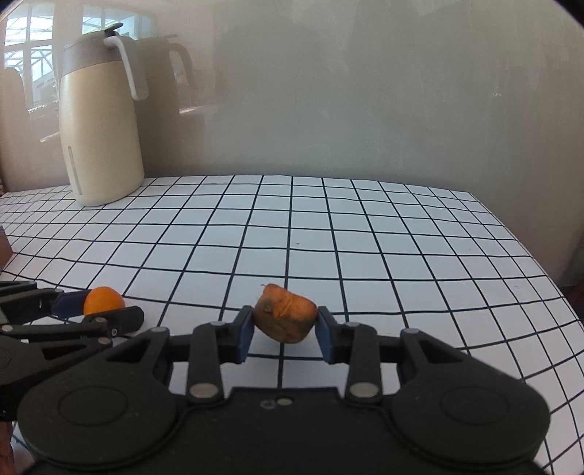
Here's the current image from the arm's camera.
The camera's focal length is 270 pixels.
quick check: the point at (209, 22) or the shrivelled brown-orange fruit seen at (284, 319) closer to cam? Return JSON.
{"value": "shrivelled brown-orange fruit seen at (284, 319)"}
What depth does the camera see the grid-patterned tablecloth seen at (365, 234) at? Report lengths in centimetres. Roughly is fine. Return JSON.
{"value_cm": 29}
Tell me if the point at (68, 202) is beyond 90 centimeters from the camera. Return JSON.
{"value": false}
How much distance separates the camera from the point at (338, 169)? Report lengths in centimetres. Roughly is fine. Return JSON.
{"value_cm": 44}
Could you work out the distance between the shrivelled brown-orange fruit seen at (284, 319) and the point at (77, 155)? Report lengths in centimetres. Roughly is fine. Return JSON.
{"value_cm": 38}
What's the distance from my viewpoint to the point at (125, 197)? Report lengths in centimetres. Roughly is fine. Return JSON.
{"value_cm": 37}
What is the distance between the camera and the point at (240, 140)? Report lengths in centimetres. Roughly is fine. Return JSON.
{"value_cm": 42}
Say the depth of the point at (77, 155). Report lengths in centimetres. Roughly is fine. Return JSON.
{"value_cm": 29}
